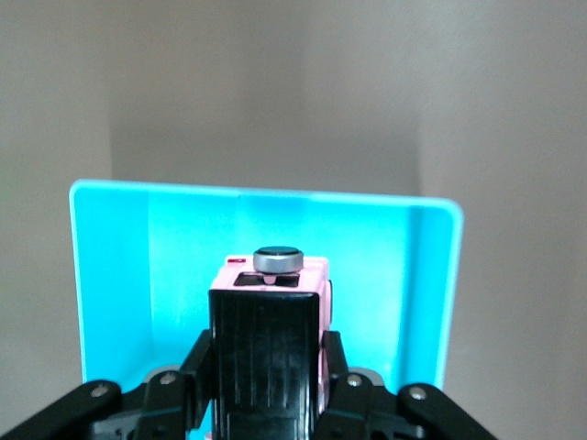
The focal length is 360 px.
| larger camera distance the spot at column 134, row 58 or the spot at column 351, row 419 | spot at column 134, row 58 |
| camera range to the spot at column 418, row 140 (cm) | 33.2 |
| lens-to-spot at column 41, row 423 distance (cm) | 9.5 |
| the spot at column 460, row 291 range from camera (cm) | 34.9 |
